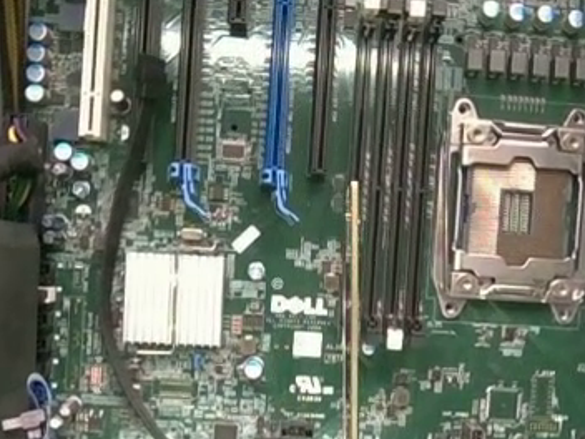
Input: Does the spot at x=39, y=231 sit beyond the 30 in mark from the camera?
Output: no
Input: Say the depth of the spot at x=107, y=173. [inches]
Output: roughly 12.0 in
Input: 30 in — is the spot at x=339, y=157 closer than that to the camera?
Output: yes
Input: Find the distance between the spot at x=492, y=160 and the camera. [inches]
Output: roughly 12.0 in
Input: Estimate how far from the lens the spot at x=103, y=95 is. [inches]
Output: roughly 11.6 in
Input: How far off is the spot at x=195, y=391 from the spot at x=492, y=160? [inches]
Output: roughly 6.9 in
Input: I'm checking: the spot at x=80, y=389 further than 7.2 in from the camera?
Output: yes
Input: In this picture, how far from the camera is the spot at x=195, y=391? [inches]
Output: roughly 11.9 in
